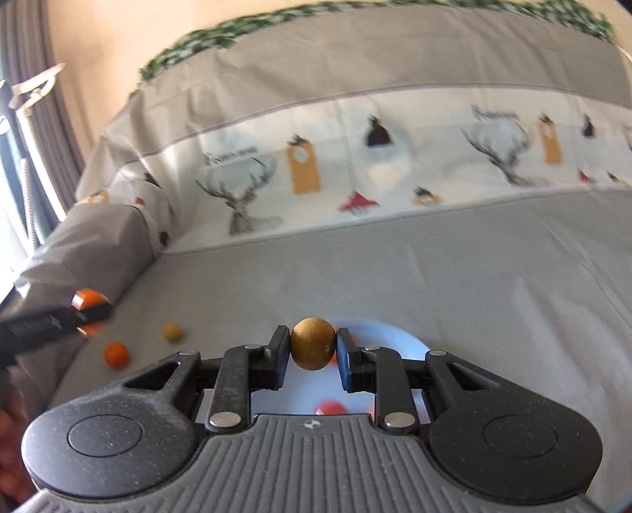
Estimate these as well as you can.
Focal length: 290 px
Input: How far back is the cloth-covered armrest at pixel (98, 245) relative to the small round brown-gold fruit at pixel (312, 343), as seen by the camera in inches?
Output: About 11.4 in further away.
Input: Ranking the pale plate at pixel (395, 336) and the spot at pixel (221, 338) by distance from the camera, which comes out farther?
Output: The spot at pixel (221, 338), by depth.
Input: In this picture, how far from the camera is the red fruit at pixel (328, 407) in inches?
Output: Roughly 8.9 in from the viewpoint.
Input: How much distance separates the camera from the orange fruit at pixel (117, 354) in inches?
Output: I'd estimate 13.2 in.
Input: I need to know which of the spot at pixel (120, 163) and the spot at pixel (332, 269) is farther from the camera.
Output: The spot at pixel (120, 163) lies farther out.
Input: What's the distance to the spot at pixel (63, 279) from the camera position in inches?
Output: The spot at pixel (63, 279) sits about 13.3 in away.
